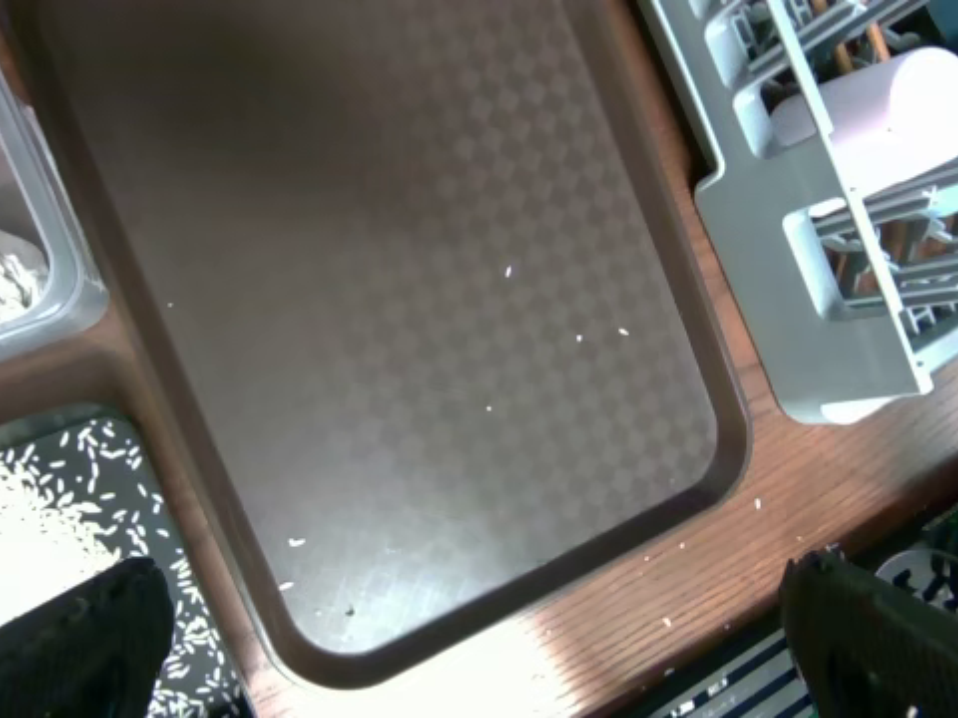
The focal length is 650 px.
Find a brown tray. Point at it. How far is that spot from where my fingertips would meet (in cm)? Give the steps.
Where the fingertips would meet: pixel (465, 589), depth ≈ 9.5 cm
Brown tray: pixel (362, 176), depth ≈ 34.7 cm
Forward = object depth - fingertip depth = 34.7 - 9.5 = 25.2 cm
Right of the fingertips ≈ -5.8 cm
Down from the fingertips ≈ -13.2 cm
Distance = sqrt(forward^2 + right^2 + down^2) = sqrt(25.2^2 + (-5.8)^2 + (-13.2)^2) = 29.0 cm
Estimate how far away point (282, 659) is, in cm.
31.9
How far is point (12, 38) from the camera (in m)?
0.305
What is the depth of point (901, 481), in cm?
44.2
